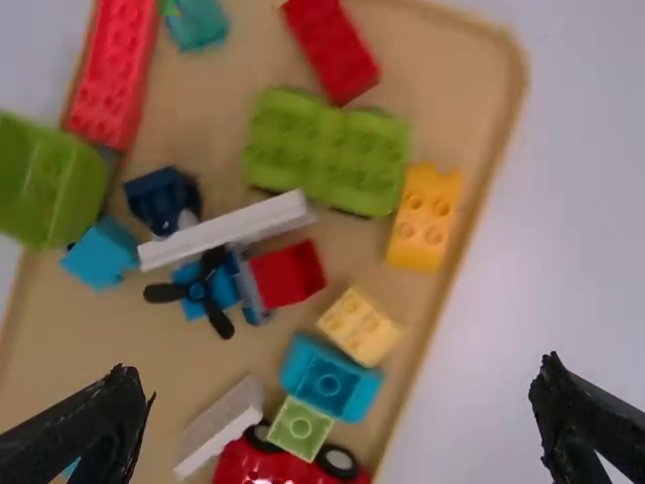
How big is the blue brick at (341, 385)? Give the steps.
Real span ≈ 6.1 cm
Opposite edges: (284, 357), (372, 401)
Span in pixels = √((372 - 284)² + (401 - 357)²) = 98 px
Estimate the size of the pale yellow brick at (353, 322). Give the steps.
Real span ≈ 4.8 cm
Opposite edges: (333, 304), (388, 353)
Span in pixels = √((388 - 333)² + (353 - 304)²) = 74 px
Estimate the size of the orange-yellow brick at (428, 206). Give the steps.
Real span ≈ 6.1 cm
Opposite edges: (411, 269), (438, 170)
Span in pixels = √((438 - 411)² + (269 - 170)²) = 103 px
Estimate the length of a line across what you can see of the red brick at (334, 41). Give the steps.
Real span ≈ 3.3 cm
Opposite edges: (306, 58), (355, 30)
Span in pixels = √((355 - 306)² + (58 - 30)²) = 56 px
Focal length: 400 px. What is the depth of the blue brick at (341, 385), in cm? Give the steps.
Depth = focal length × real span / span in pixels = 400 × 6.1 / 98 = 24.9 cm
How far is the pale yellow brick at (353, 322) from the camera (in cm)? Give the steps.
Depth = focal length × real span / span in pixels = 400 × 4.8 / 74 = 25.9 cm
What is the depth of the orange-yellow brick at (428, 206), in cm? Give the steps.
Depth = focal length × real span / span in pixels = 400 × 6.1 / 103 = 23.7 cm
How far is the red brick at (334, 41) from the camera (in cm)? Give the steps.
Depth = focal length × real span / span in pixels = 400 × 3.3 / 56 = 23.6 cm
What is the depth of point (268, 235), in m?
0.25
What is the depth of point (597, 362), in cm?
25.3
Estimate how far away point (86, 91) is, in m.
0.25
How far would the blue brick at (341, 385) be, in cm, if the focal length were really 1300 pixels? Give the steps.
Depth = focal length × real span / span in pixels = 1300 × 6.1 / 98 = 80.9 cm
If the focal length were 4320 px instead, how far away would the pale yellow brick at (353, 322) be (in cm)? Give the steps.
Depth = focal length × real span / span in pixels = 4320 × 4.8 / 74 = 280.2 cm
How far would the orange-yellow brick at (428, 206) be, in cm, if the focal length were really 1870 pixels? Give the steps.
Depth = focal length × real span / span in pixels = 1870 × 6.1 / 103 = 110.7 cm
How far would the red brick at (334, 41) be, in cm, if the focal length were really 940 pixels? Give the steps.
Depth = focal length × real span / span in pixels = 940 × 3.3 / 56 = 55.4 cm
